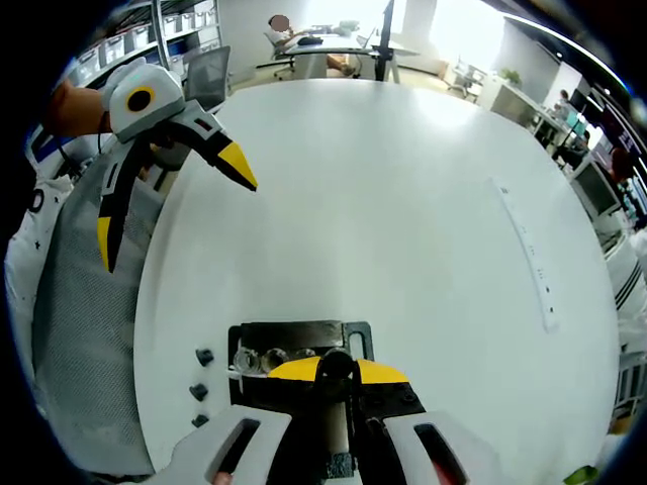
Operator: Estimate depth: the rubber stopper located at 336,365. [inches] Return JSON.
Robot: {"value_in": 4.7}
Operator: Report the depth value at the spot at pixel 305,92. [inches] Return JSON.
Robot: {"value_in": 16.9}
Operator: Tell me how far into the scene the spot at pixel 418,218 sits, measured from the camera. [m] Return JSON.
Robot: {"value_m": 0.259}
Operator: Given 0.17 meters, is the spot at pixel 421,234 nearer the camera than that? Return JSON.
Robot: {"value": false}
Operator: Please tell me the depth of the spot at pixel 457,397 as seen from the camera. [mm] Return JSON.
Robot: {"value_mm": 165}
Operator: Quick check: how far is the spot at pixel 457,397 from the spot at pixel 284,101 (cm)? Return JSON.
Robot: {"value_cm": 62.4}
